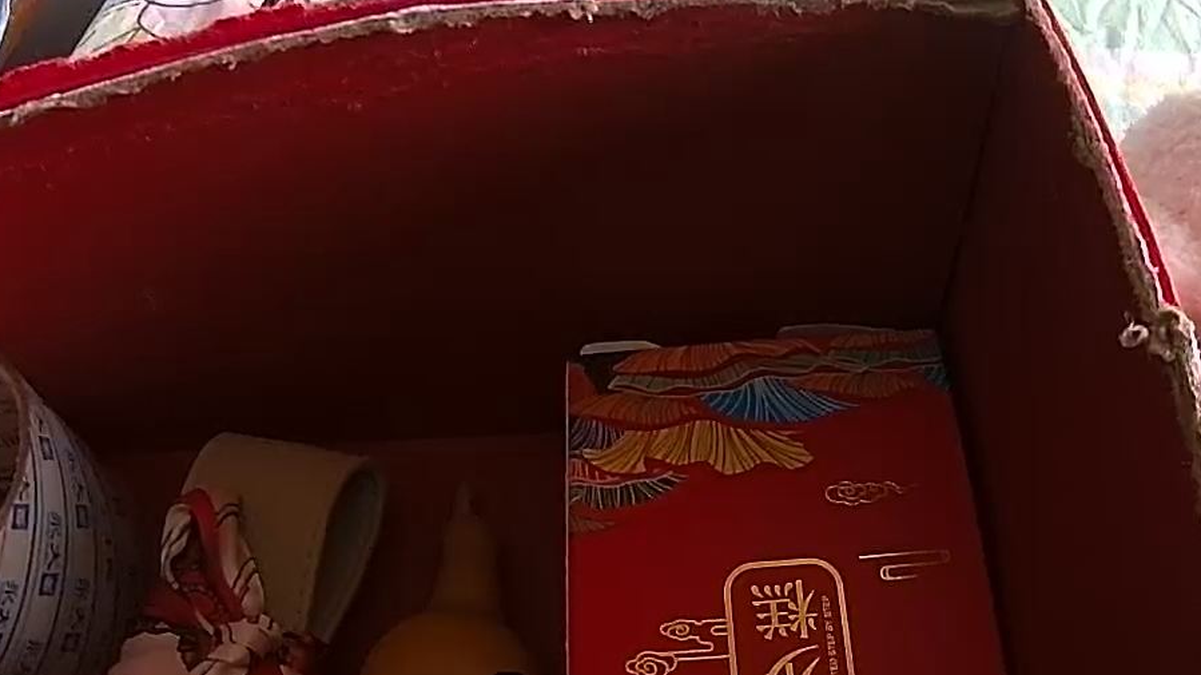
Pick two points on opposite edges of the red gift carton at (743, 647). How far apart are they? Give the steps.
Real size: about 7.9 cm
Edge pixels: (565, 652), (999, 641)
Size in pixels = sqrt((999 - 565)^2 + (652 - 641)^2) = 434 px
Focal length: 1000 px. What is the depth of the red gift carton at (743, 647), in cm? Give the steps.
Depth = focal length * real size / size in pixels = 1000 * 7.9 / 434 = 18.2 cm
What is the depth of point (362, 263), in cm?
19.0
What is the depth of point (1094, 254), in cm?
11.9
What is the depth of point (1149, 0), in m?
0.330
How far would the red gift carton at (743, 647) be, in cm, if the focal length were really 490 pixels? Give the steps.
Depth = focal length * real size / size in pixels = 490 * 7.9 / 434 = 8.9 cm
